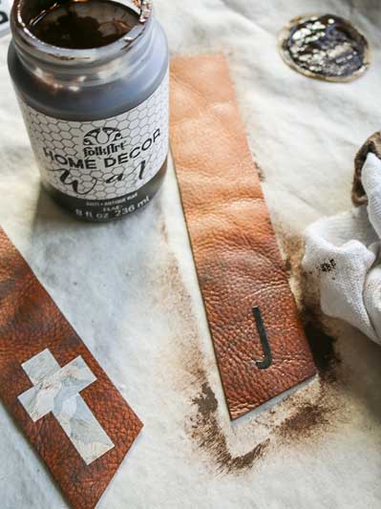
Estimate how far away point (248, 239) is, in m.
0.39
